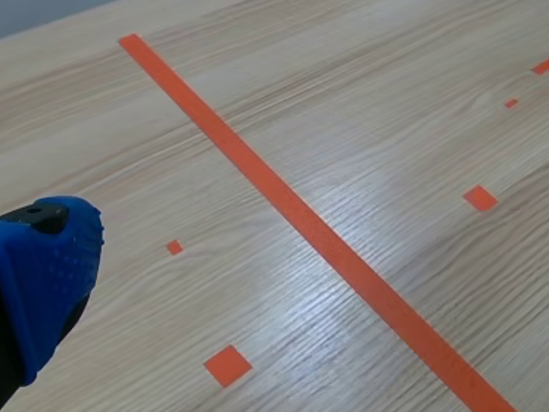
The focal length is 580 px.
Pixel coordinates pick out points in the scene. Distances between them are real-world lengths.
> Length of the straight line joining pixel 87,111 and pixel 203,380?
around 25.1cm
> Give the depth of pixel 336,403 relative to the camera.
around 31.3cm
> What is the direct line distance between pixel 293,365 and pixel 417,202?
around 15.3cm
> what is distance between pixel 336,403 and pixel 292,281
around 8.1cm
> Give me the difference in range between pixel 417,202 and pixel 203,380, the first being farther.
around 8.8cm
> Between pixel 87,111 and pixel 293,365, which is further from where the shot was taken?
pixel 87,111
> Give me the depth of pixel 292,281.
around 36.4cm
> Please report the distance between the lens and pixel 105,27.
around 54.5cm
